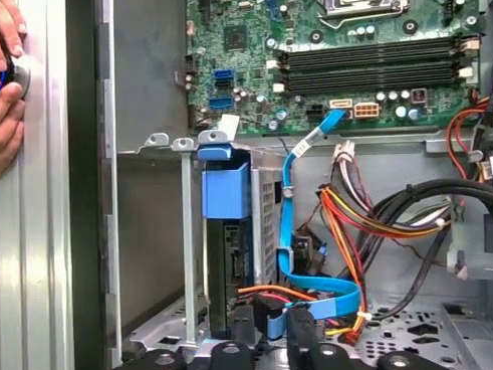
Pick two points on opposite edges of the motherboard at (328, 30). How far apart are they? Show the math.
True size ≈ 24.7 cm
Edges: (187, 30), (480, 30)
Apparent size = 480 - 187 = 293 px
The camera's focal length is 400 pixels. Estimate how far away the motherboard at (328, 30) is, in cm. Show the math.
Depth = focal length × true size / apparent size = 400 × 24.7 / 293 = 33.7 cm
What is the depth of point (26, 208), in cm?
45.1
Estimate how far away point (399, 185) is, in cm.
33.5
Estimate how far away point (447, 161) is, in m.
0.324
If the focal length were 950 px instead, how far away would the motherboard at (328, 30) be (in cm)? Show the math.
Depth = focal length × true size / apparent size = 950 × 24.7 / 293 = 80.1 cm
